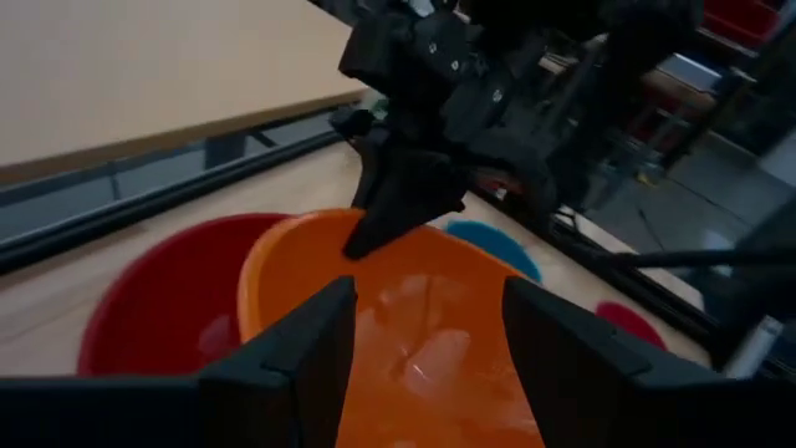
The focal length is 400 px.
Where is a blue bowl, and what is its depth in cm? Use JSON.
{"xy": [493, 235], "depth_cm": 58.0}
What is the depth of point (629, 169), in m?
2.95
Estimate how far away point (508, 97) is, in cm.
26.8
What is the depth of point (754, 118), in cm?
463.8
